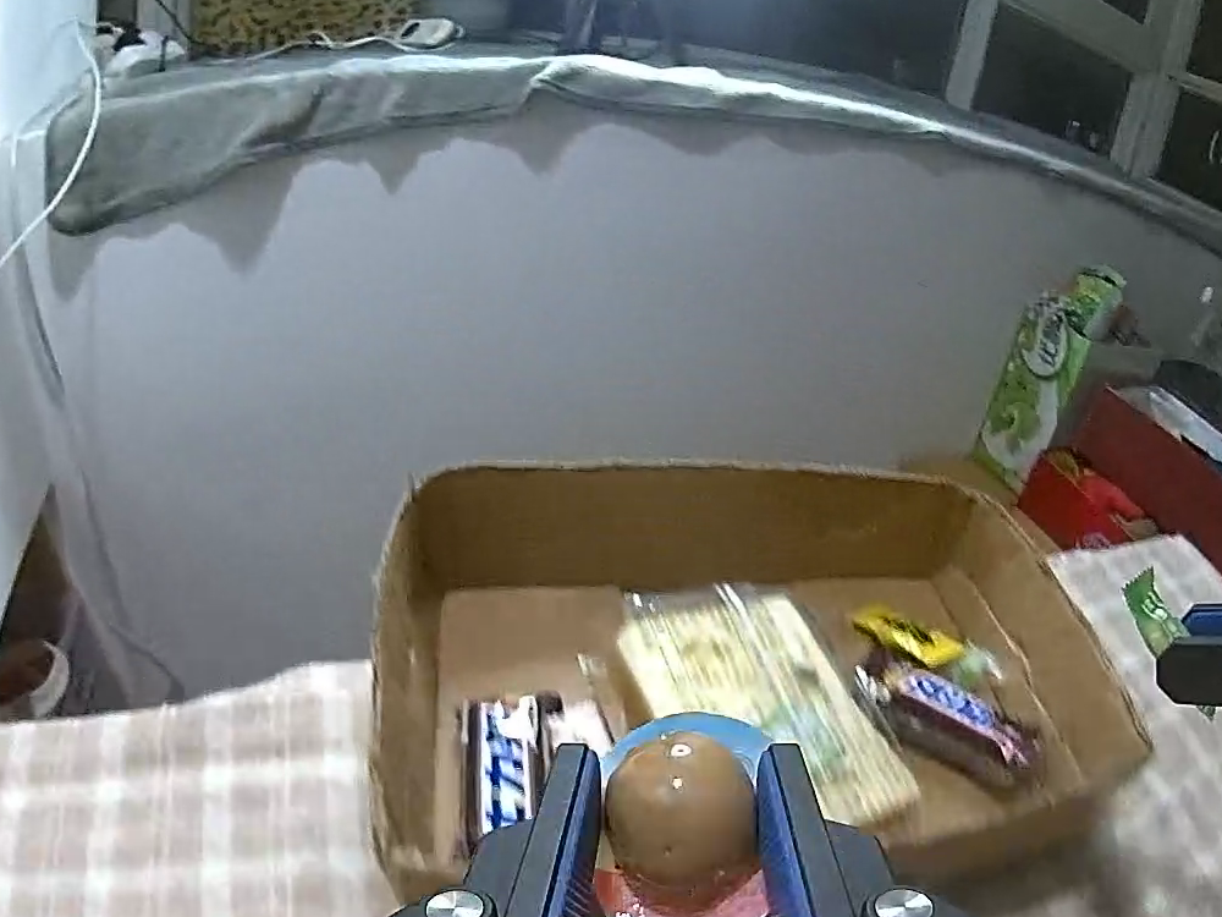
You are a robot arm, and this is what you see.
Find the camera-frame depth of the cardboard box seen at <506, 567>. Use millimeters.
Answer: 313 millimeters
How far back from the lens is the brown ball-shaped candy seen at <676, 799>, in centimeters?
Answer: 11 centimeters
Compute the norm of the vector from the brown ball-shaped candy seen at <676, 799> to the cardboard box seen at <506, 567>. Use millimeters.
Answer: 215 millimeters
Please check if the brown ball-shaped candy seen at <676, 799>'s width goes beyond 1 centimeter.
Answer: yes
